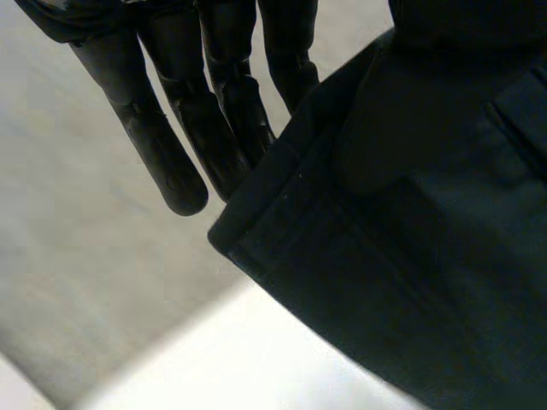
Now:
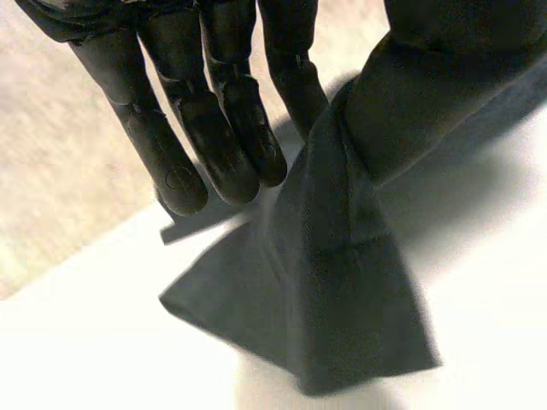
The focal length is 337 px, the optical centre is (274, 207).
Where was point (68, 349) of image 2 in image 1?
out of view
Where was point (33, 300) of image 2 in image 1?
[141, 384]
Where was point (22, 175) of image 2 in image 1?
[136, 266]
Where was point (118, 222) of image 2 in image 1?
[213, 306]
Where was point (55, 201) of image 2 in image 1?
[161, 288]
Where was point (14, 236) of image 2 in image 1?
[126, 321]
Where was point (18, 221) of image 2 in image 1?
[130, 308]
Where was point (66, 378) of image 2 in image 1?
out of view
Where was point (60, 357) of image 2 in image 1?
out of view
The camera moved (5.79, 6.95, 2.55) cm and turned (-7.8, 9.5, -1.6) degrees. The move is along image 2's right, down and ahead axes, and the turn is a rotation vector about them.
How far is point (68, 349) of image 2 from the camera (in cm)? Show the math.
In image 1: out of view, so can't triangulate
Estimated depth ≈ 43.0 cm
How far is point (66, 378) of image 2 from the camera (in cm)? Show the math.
In image 1: out of view, so can't triangulate
Estimated depth ≈ 39.5 cm
